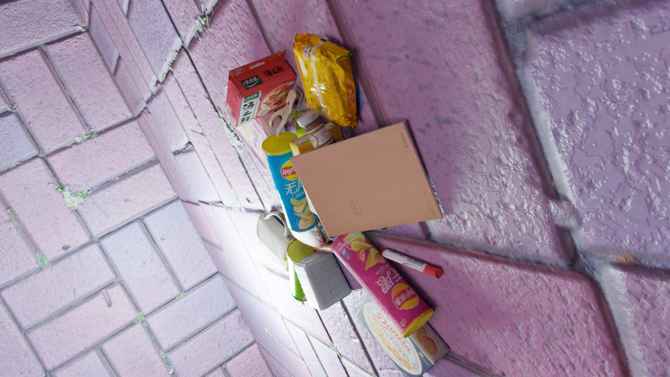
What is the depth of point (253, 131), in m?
0.994
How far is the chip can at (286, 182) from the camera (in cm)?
97.3
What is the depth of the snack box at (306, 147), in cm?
82.0
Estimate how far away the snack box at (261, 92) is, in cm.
85.2
